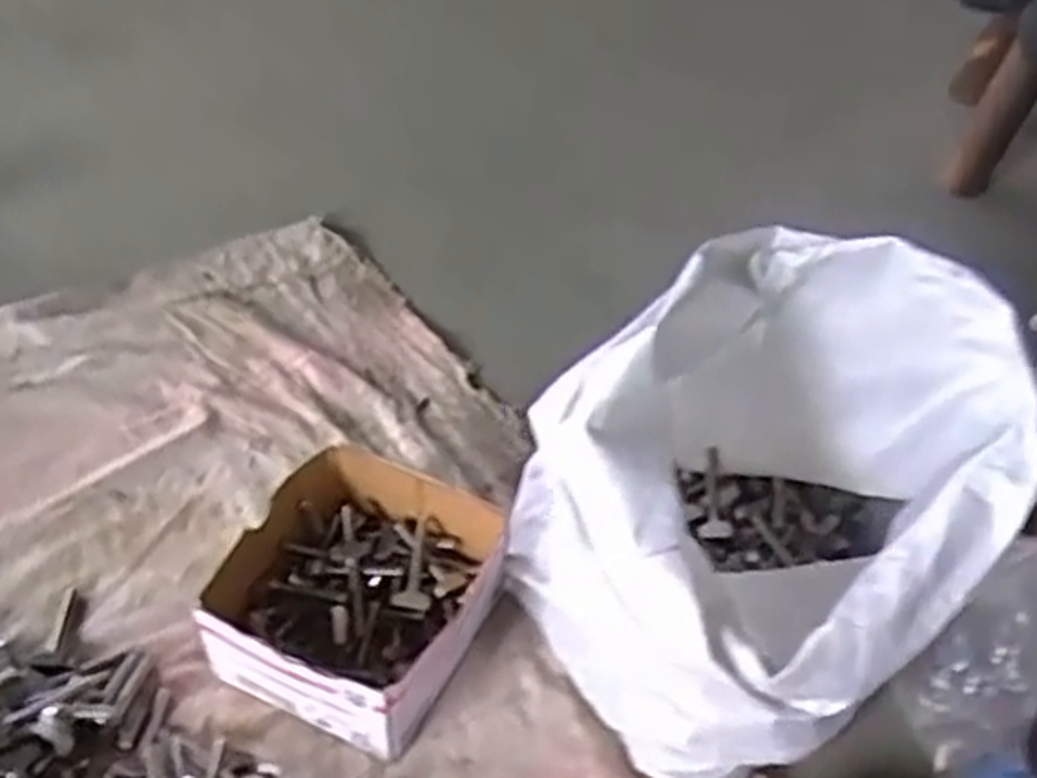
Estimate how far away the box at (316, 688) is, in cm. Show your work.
Edge pixels: (414, 470), (291, 715)
Physical size ≈ 17.0 cm
Size in pixels = √((414 - 291)² + (715 - 470)²) = 274 px
Focal length ≈ 1090 px
Depth = focal length × physical size / size in pixels = 1090 × 17.0 / 274 = 67.6 cm
